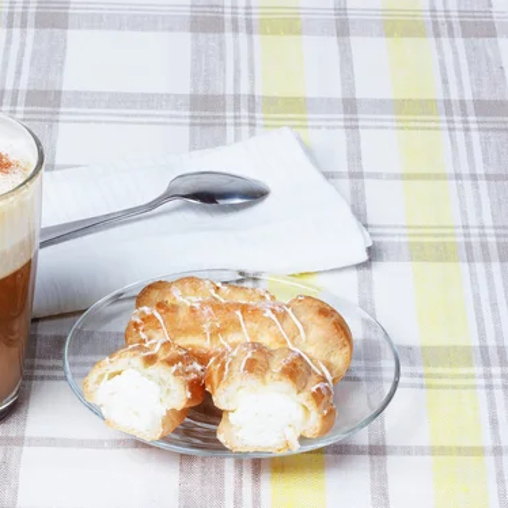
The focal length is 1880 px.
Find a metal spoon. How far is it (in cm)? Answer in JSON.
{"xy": [174, 190], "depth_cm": 86.0}
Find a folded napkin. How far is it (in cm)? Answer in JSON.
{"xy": [189, 227], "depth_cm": 85.3}
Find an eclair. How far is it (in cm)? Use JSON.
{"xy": [250, 326], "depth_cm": 72.1}
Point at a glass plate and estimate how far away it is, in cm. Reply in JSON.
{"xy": [205, 419], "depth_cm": 71.9}
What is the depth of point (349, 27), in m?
1.045
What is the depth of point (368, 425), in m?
0.737
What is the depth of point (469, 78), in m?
0.996
